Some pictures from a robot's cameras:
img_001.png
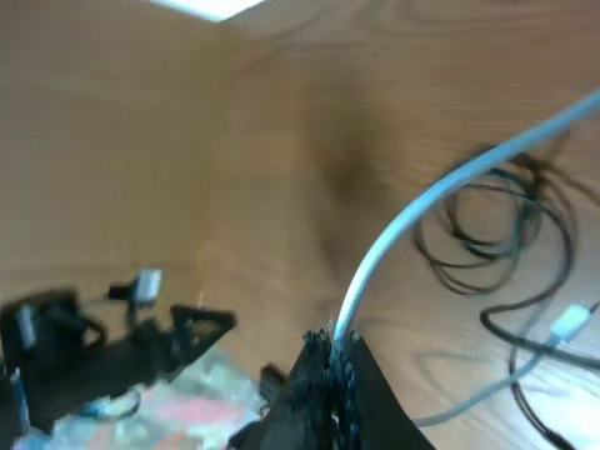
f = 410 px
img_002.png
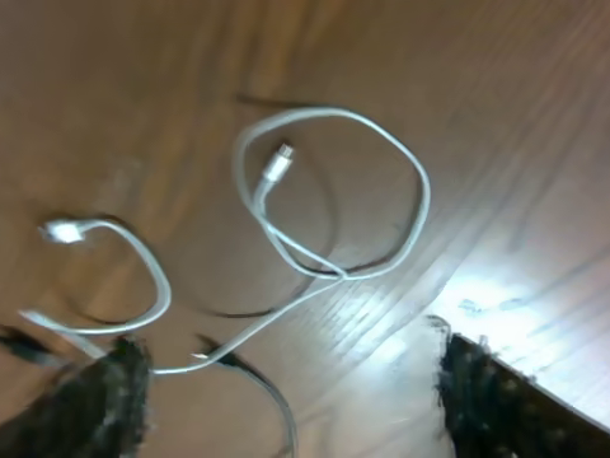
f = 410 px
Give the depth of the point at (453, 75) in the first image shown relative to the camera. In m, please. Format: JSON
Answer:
{"value_m": 0.488}
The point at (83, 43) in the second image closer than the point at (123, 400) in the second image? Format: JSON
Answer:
{"value": false}
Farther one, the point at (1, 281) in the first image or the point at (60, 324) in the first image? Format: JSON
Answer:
{"value": "point at (1, 281) in the first image"}
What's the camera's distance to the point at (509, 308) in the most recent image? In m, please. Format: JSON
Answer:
{"value_m": 0.280}
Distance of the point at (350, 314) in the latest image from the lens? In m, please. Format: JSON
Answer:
{"value_m": 0.288}
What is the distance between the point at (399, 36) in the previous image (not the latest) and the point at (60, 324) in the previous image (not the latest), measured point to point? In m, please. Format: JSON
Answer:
{"value_m": 0.539}
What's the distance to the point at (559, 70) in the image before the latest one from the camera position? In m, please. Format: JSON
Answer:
{"value_m": 0.390}
